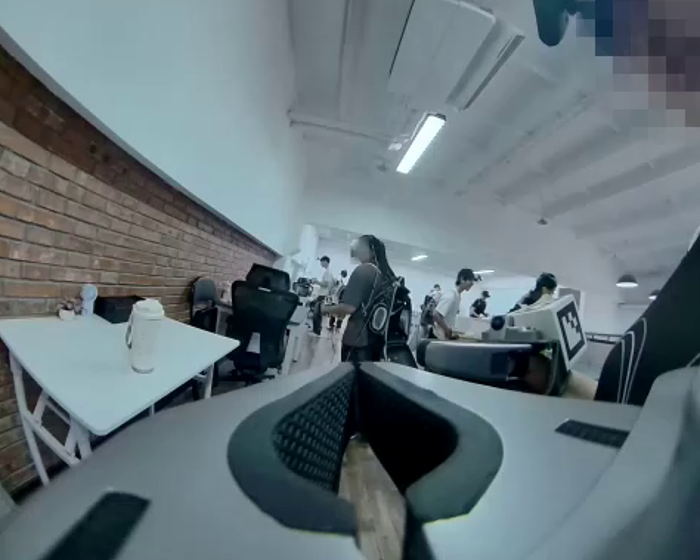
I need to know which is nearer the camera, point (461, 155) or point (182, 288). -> Point (182, 288)
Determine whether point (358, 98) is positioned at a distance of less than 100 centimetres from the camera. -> No
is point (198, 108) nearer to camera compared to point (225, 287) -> Yes
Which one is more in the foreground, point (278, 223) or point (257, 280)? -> Point (257, 280)
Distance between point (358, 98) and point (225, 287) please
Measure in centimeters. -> 247 centimetres
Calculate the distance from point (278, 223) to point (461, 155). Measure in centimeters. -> 289 centimetres
